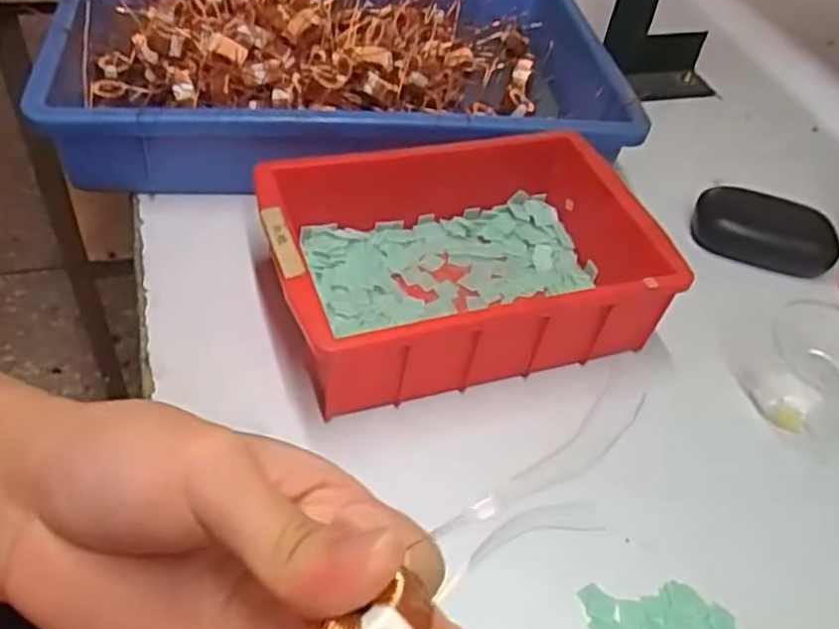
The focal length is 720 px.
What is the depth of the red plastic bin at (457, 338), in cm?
39.1
